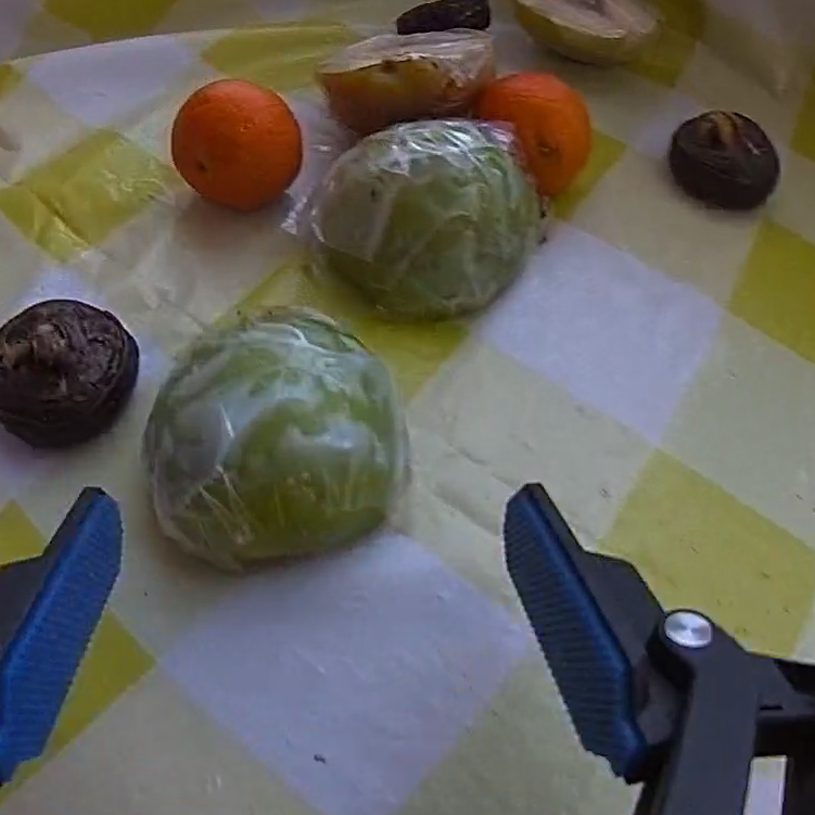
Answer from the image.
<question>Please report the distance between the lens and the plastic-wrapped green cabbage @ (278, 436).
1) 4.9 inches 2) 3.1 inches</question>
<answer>1</answer>
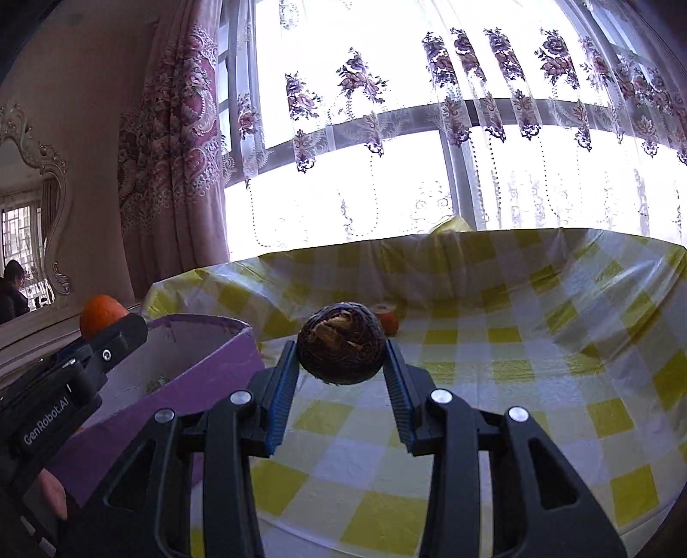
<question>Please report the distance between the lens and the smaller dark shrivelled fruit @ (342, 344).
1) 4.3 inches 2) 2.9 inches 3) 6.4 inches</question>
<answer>1</answer>
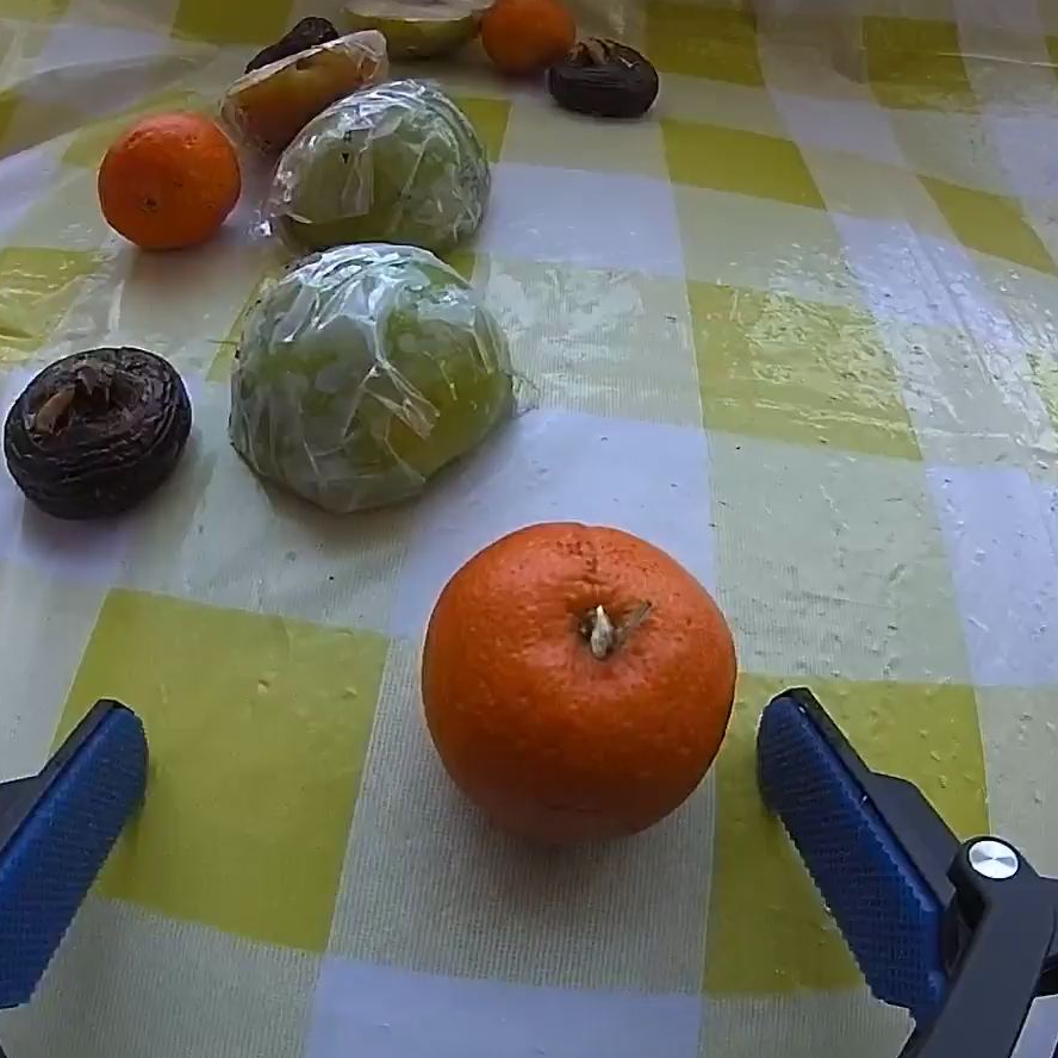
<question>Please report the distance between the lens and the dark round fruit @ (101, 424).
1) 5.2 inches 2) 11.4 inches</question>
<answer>1</answer>
